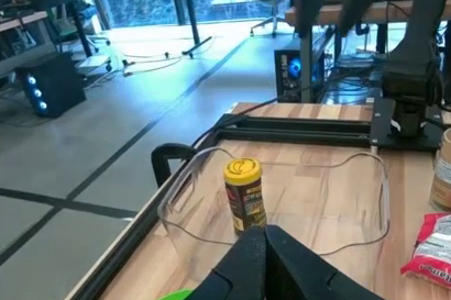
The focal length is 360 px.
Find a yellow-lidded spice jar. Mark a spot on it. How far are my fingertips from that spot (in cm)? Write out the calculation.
Where the fingertips would meet: at (267, 239), depth ≈ 11.0 cm
Yellow-lidded spice jar: at (243, 169), depth ≈ 45.3 cm
Forward = object depth - fingertip depth = 45.3 - 11.0 = 34.3 cm
Right of the fingertips ≈ 0.2 cm
Down from the fingertips ≈ -2.8 cm
Straight-line distance = √(forward² + right² + down²) = √(34.3² + 0.2² + (-2.8)²) = 34.4 cm
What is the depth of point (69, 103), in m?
3.592
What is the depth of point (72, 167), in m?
2.603
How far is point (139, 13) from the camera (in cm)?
513.0
